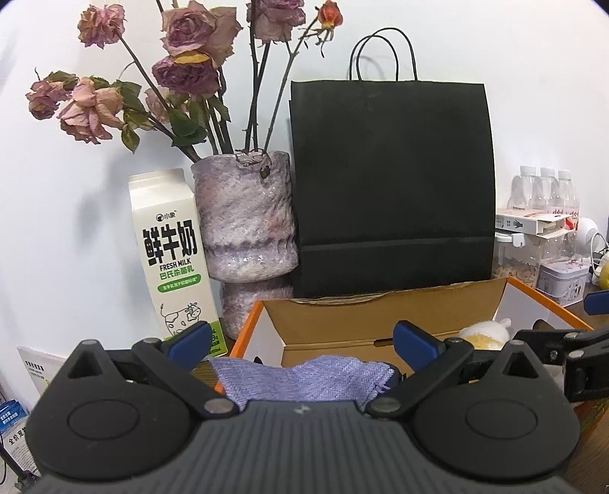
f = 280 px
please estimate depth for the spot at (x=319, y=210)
about 319 mm
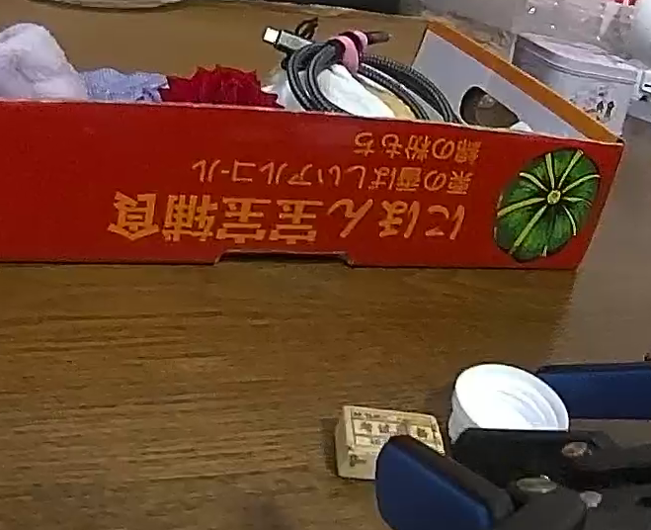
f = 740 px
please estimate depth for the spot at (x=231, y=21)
about 466 mm
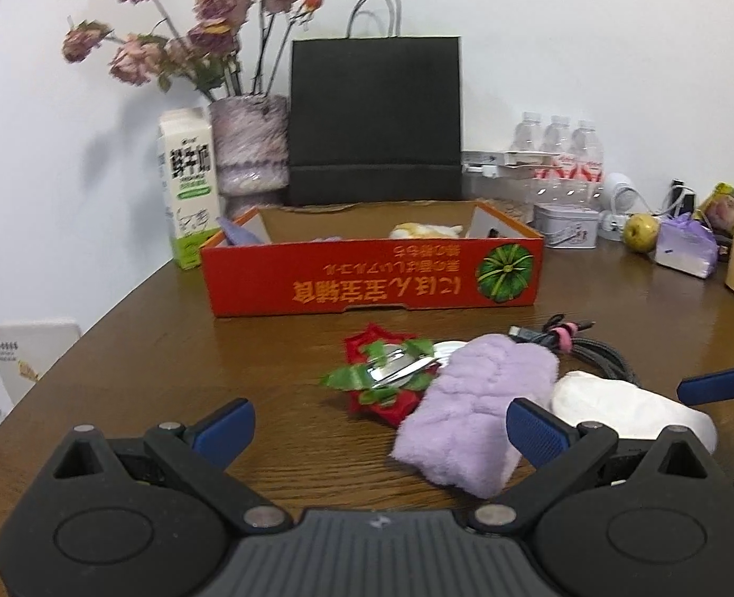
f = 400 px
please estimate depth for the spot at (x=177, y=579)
about 40 mm
